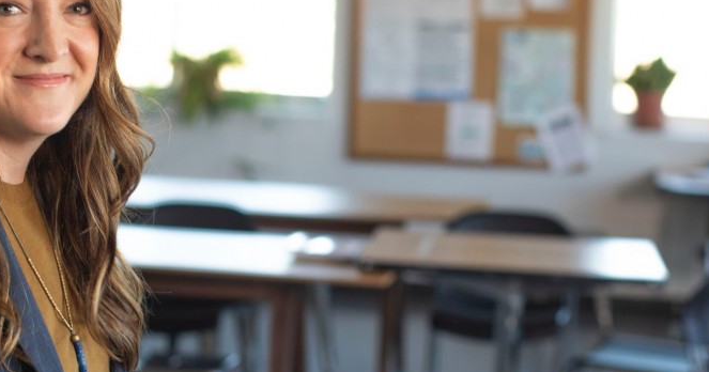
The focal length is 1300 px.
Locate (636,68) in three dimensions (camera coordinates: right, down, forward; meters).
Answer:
(1.65, -0.68, 7.57)

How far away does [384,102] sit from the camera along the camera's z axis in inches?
305

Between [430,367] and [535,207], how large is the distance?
304cm

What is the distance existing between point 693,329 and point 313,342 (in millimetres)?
2575

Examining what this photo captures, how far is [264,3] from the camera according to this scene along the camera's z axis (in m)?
8.01

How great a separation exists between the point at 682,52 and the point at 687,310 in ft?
13.1

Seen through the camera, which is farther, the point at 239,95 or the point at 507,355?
the point at 239,95

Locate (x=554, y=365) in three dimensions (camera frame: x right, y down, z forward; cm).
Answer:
(81, 73, 529)

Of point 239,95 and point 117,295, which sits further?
point 239,95

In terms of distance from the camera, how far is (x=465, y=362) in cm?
606

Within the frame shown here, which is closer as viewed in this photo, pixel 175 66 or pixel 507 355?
pixel 507 355

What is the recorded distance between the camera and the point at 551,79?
24.9ft

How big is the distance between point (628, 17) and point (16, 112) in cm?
681

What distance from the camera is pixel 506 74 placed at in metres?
7.61

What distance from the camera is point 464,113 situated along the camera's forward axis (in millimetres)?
7669

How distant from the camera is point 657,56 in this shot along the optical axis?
7704 mm

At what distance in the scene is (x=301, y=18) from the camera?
7950 mm

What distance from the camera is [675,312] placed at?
24.4 feet

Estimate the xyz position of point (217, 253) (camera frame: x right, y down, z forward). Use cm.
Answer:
(-43, 21, 402)

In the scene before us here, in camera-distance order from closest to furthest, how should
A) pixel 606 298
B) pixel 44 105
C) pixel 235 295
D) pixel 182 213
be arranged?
pixel 44 105
pixel 235 295
pixel 182 213
pixel 606 298

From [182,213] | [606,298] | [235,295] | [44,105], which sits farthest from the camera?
[606,298]

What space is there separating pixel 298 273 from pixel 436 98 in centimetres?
402

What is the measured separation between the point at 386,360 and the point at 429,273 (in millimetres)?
1433
